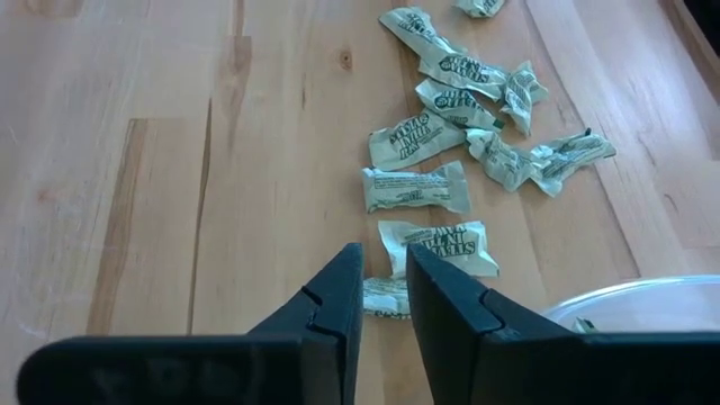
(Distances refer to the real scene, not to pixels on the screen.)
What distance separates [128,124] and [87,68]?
0.052 m

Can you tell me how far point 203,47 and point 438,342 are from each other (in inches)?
9.05

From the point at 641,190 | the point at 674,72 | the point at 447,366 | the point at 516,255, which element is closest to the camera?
the point at 447,366

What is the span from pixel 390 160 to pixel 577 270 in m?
0.114

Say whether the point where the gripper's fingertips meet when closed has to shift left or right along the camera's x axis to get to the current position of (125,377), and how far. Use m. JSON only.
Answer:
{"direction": "left", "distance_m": 0.033}

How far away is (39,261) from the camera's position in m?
0.172

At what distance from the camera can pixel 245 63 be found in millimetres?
230

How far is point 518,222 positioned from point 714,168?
0.140m

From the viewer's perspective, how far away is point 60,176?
0.190 m

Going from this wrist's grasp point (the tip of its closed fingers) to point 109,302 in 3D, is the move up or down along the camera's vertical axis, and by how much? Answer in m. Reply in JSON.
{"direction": "down", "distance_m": 0.028}

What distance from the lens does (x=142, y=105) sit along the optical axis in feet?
0.694

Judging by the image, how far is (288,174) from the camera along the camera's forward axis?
0.201 metres

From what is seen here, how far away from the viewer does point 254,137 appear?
20.9cm

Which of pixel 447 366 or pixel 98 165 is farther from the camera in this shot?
pixel 98 165

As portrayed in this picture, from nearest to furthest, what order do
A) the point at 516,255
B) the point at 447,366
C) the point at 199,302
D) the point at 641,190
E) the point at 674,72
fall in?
the point at 447,366 → the point at 199,302 → the point at 516,255 → the point at 641,190 → the point at 674,72

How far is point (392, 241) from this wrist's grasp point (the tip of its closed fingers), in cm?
7.2

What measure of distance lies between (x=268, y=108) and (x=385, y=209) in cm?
9.3

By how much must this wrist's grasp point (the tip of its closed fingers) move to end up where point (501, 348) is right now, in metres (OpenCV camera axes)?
(0.011, 0.004, -0.053)

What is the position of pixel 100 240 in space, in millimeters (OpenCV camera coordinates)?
(-126, 20, 178)

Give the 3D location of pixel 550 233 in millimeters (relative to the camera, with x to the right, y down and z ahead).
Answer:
(105, 18, 198)

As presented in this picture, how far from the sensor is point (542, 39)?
0.854 feet

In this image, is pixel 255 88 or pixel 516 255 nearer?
pixel 516 255

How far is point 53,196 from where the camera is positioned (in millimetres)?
186

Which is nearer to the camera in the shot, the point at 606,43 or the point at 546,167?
the point at 546,167

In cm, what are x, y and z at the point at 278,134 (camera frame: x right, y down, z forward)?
(-4.5, -3.8, 21.1)

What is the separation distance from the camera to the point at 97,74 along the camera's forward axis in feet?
0.715

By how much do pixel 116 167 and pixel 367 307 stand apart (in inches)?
5.97
